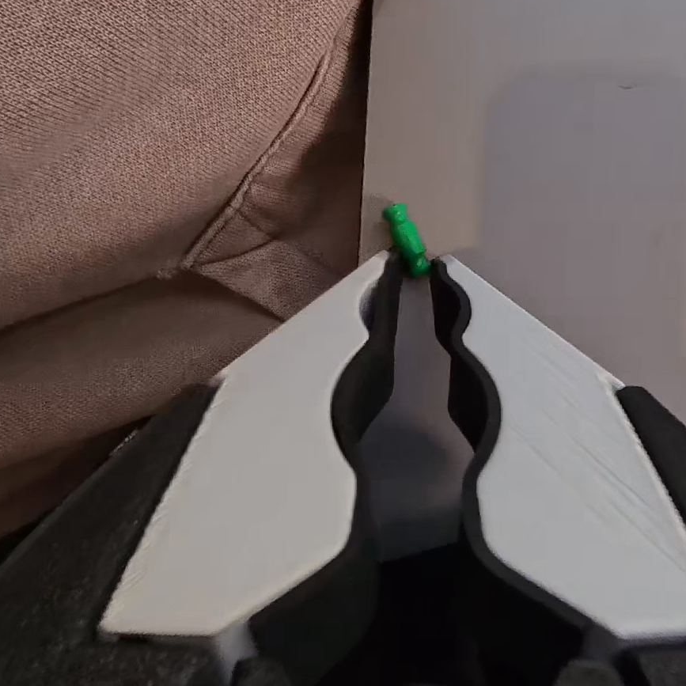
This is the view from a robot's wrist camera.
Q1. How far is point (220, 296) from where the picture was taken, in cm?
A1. I'd estimate 16.9 cm.

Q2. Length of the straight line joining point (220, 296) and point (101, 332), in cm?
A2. Just about 2.9 cm.

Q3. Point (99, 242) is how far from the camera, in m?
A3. Maybe 0.137 m.

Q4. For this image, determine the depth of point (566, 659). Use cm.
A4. Maybe 6.5 cm.

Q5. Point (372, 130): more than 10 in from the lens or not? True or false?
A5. False.

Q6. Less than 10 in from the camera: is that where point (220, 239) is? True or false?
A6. True.

